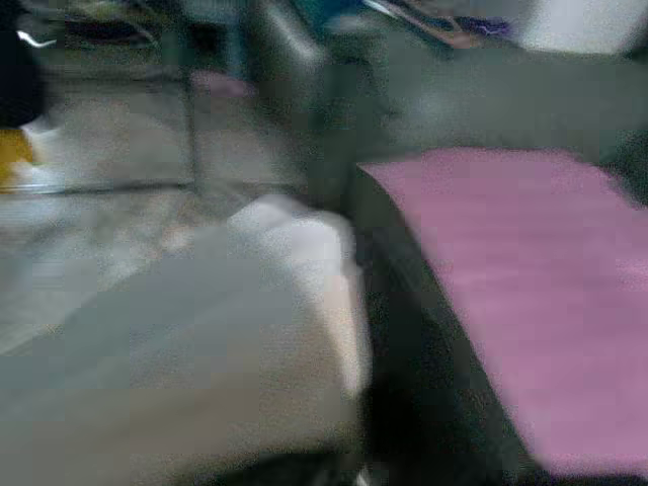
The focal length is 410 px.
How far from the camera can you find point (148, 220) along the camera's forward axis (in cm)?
106.3

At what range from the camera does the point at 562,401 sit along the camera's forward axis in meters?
0.362

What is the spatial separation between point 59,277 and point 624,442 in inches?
39.35

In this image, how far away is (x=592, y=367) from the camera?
1.290 feet

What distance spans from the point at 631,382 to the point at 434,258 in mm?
214

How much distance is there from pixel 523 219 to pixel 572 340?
18.0 cm

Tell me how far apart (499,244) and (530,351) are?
143 millimetres

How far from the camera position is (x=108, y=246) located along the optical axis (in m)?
0.977

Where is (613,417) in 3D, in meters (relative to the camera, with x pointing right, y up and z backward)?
(0.251, -0.154, -0.357)

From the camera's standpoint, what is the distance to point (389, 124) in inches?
25.94

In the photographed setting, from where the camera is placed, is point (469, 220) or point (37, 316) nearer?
point (469, 220)

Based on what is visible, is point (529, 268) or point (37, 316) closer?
point (529, 268)

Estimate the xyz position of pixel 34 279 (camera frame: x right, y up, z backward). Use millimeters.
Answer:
(-625, -85, -887)

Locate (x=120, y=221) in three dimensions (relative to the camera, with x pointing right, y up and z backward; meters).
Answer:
(-0.517, 0.049, -1.046)

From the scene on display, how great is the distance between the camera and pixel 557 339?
410 mm

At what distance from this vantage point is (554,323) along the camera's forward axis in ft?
1.392

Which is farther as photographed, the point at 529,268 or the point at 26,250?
the point at 26,250

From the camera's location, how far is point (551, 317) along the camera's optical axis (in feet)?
1.409

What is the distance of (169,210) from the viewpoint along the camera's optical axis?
3.622 ft

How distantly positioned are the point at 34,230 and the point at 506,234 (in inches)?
40.74

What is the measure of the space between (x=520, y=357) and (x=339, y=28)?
72.9cm
